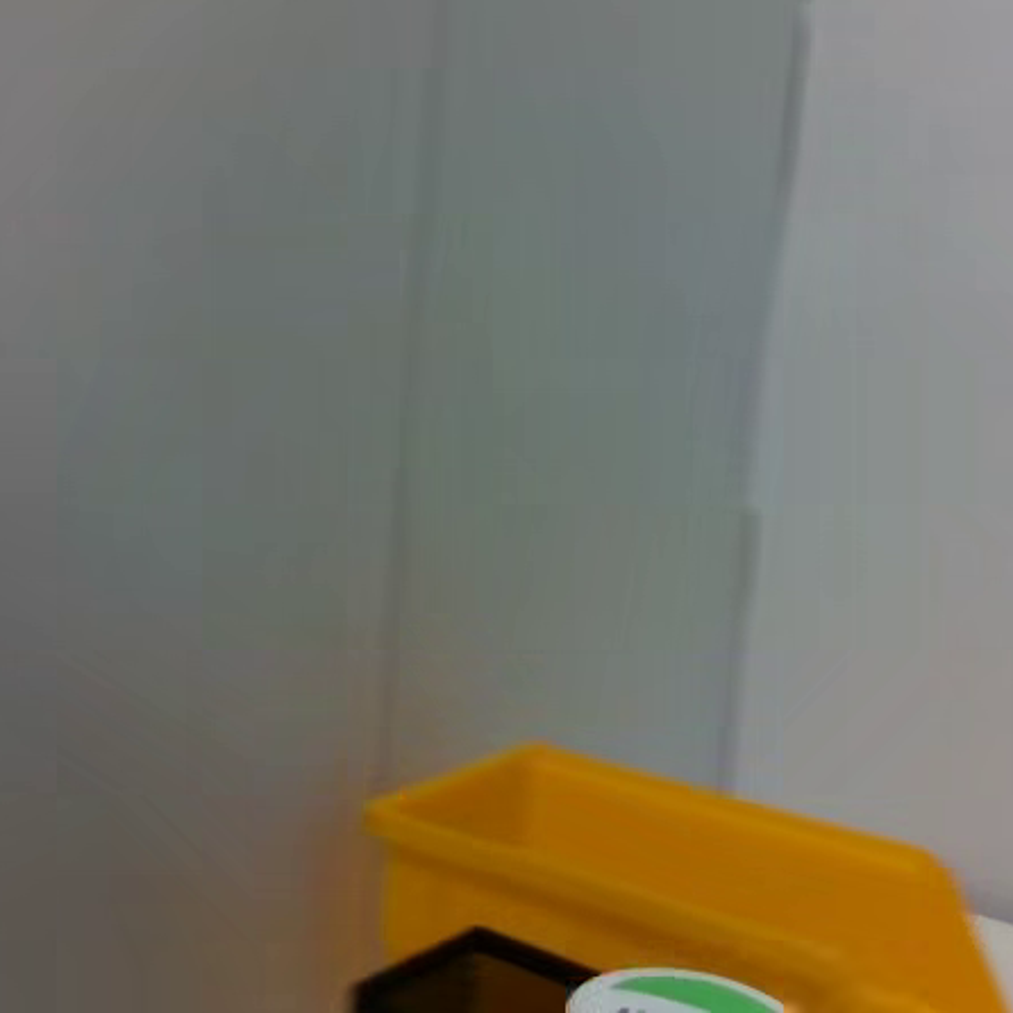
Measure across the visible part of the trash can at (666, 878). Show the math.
Physical size ≈ 23.2 cm
Edges: (381, 843), (971, 917)
Size in pixels = sqrt((971 - 381)^2 + (917 - 843)^2) = 595 px
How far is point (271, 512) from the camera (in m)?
0.531
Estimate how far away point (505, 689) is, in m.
0.686
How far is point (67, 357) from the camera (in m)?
0.443
